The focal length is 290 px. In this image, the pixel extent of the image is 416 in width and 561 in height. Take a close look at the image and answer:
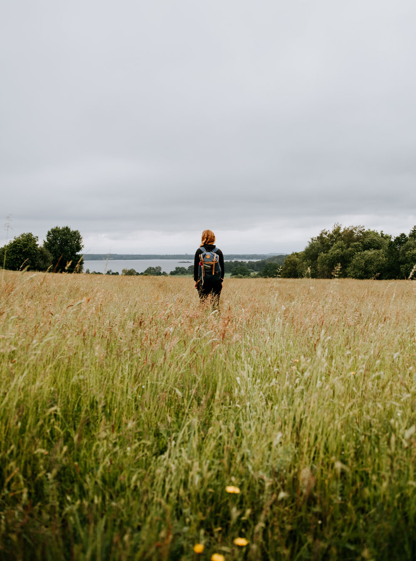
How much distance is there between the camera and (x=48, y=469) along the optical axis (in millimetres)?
1710

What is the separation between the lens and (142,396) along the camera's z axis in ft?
7.95

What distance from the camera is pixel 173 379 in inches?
103

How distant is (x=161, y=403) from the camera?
2232 mm

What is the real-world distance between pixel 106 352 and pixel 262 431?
2.00m

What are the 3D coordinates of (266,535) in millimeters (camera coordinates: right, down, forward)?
(297, 1305, 1472)

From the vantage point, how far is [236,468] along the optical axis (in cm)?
170

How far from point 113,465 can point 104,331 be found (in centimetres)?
206

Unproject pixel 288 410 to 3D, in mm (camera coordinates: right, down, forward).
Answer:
(599, 970, 2150)

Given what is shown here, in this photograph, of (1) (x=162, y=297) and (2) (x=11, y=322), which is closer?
(2) (x=11, y=322)

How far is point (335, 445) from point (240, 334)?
7.80 ft

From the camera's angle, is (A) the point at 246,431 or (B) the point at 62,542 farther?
(A) the point at 246,431

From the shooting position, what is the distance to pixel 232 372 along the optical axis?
2803mm

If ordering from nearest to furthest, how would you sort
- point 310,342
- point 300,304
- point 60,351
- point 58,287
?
point 60,351
point 310,342
point 300,304
point 58,287

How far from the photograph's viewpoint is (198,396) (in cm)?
253

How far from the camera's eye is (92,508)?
1.35 meters

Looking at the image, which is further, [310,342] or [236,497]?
[310,342]

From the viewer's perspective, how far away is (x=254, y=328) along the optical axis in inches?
173

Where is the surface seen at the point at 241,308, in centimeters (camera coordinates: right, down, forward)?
(66, 55, 566)

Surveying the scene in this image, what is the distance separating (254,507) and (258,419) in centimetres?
66

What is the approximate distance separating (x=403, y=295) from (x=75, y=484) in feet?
32.8

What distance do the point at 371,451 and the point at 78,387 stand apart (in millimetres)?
2259

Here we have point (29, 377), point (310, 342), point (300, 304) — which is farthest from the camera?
point (300, 304)
